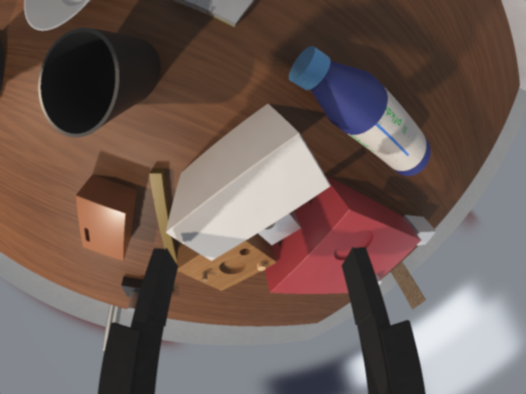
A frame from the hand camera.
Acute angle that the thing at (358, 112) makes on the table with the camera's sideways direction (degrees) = 28 deg
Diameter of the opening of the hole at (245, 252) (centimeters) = 1 cm
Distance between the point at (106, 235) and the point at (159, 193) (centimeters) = 7 cm
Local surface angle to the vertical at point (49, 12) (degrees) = 42 deg
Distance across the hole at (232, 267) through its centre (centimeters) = 3 cm
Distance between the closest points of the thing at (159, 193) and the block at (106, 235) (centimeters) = 2 cm
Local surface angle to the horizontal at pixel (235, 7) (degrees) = 0 deg
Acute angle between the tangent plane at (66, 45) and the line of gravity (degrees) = 0 deg
